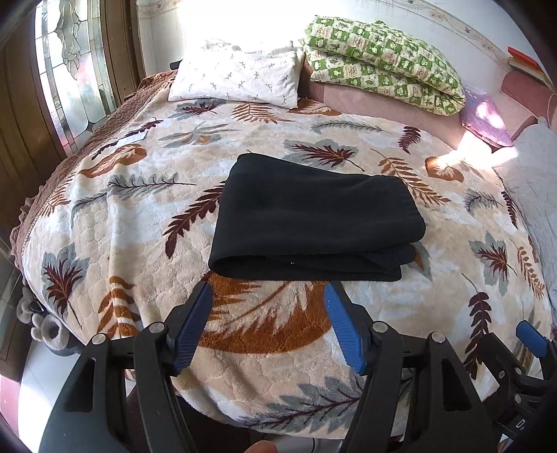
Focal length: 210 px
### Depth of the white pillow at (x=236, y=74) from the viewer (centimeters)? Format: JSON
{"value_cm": 47.7}

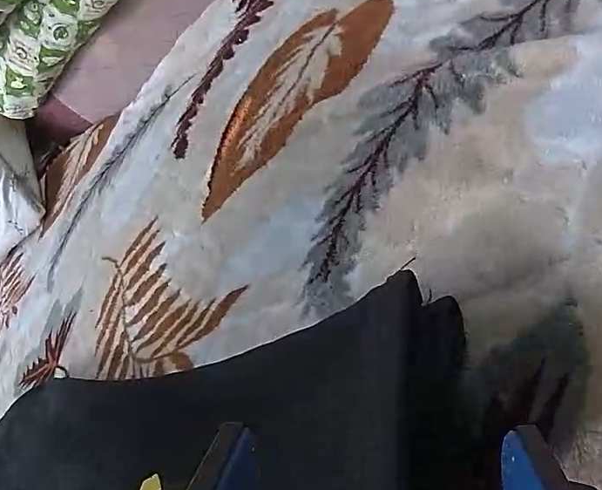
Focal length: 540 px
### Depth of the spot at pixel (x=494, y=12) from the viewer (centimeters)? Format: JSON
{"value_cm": 22.8}

